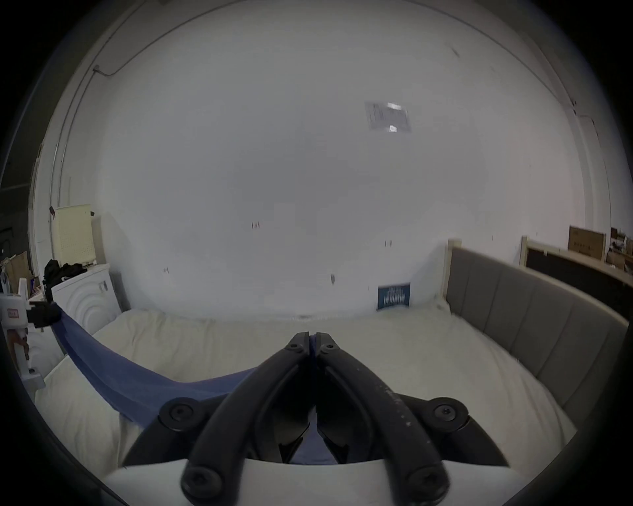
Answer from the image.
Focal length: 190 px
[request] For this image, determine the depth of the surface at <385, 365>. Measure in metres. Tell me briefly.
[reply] The surface at <385, 365> lies at roughly 0.498 m from the camera.
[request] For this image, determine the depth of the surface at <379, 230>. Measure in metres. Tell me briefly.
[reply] The surface at <379, 230> lies at roughly 0.826 m from the camera.
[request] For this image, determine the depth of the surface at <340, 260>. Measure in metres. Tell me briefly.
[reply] The surface at <340, 260> lies at roughly 0.856 m from the camera.
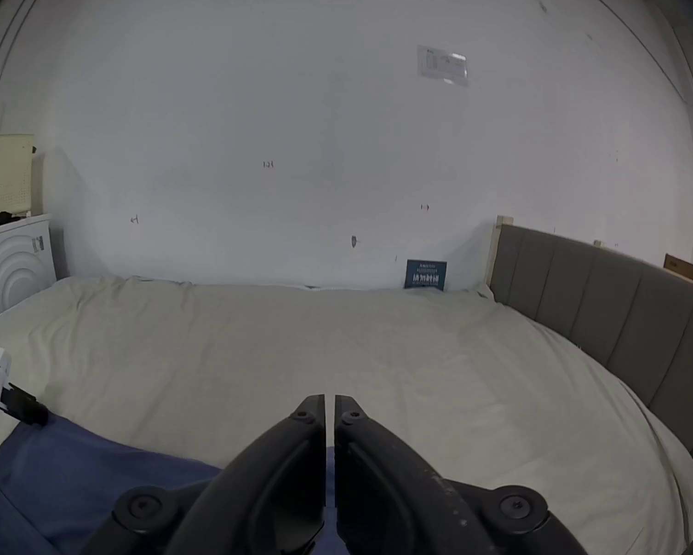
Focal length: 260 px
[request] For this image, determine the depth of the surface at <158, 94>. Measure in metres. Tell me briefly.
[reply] The surface at <158, 94> lies at roughly 0.747 m from the camera.
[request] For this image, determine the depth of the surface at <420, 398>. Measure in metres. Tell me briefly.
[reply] The surface at <420, 398> lies at roughly 0.413 m from the camera.
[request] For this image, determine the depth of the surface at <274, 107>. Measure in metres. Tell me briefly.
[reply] The surface at <274, 107> lies at roughly 0.832 m from the camera.
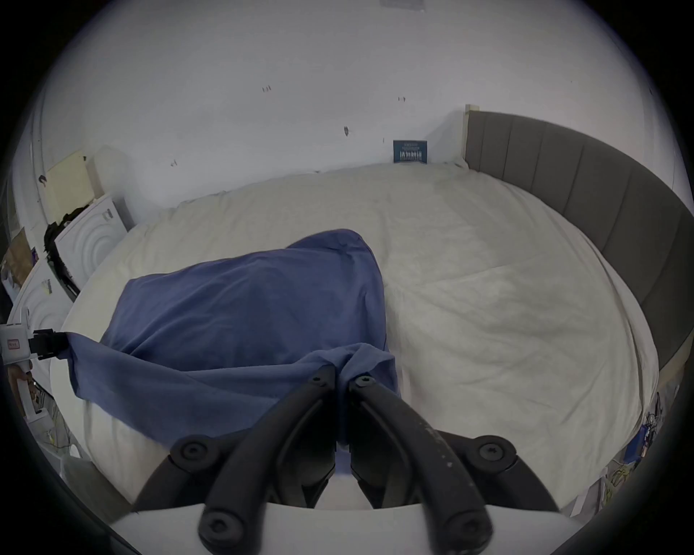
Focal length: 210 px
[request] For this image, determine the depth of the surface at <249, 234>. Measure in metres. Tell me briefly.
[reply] The surface at <249, 234> lies at roughly 0.445 m from the camera.
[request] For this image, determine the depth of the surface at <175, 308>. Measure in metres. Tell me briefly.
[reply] The surface at <175, 308> lies at roughly 0.267 m from the camera.
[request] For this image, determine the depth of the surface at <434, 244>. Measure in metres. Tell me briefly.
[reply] The surface at <434, 244> lies at roughly 0.343 m from the camera.
